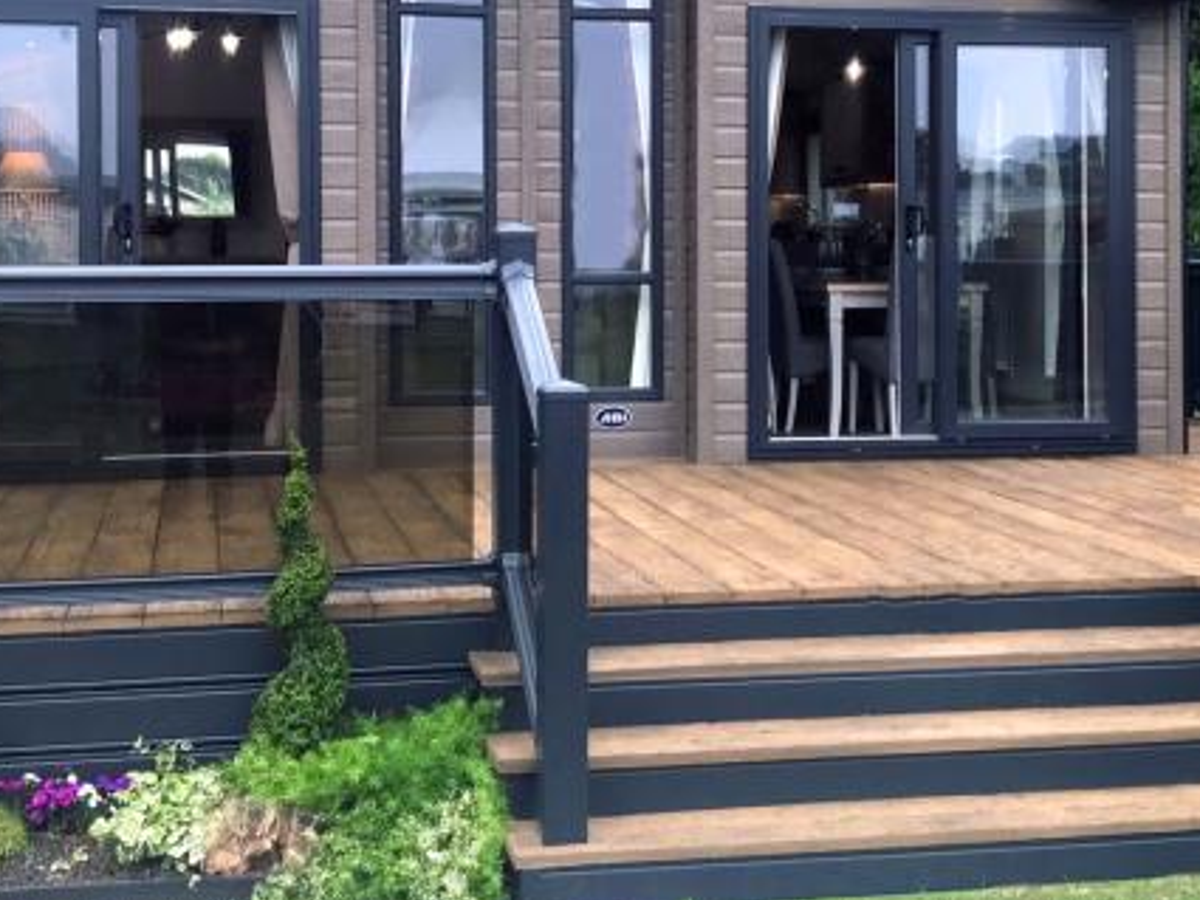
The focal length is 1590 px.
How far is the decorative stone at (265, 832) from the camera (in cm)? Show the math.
Opposite edges: (205, 837), (315, 837)
Physical span ≈ 24.5 cm
Span in pixels = 315 − 205 = 110 px
Depth = focal length × physical span ÷ span in pixels = 1590 × 24.5 ÷ 110 = 354.1 cm
